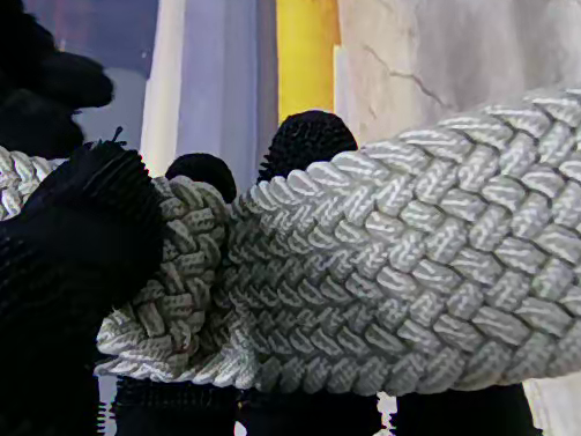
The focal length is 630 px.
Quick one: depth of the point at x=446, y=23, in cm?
39.3 cm
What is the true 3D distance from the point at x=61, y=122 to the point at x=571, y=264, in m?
0.124 m
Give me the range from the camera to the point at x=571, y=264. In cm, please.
9.7 cm
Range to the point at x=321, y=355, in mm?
105 mm
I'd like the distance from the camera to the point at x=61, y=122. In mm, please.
164 mm
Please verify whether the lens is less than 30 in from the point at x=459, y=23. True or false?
True
